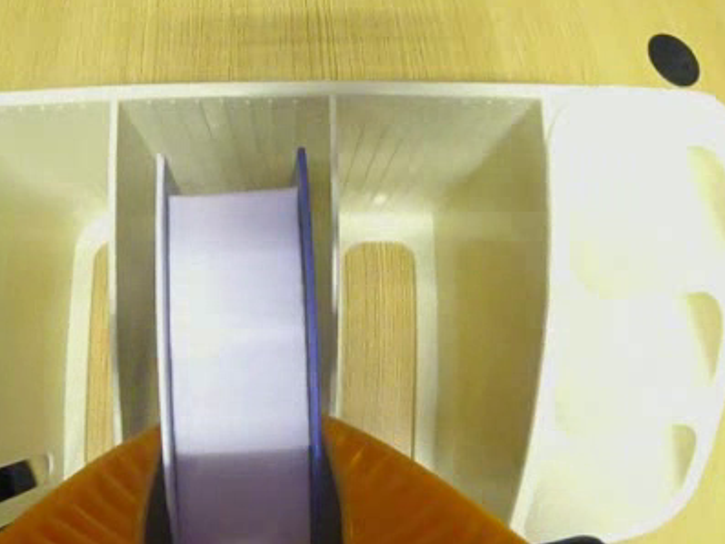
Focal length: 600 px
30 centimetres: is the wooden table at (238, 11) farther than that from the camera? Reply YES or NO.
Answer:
YES
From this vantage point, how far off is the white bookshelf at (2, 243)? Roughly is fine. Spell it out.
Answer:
Twenty-five centimetres
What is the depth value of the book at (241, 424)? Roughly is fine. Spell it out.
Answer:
Thirteen centimetres
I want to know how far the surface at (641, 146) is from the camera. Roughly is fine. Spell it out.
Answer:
Twenty-one centimetres
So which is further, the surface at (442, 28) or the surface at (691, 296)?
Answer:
The surface at (442, 28)
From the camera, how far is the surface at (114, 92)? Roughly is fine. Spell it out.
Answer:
Eighteen centimetres
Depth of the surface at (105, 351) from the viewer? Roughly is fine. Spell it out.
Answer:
Thirty-four centimetres
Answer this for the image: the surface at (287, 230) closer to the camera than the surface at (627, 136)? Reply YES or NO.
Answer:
YES
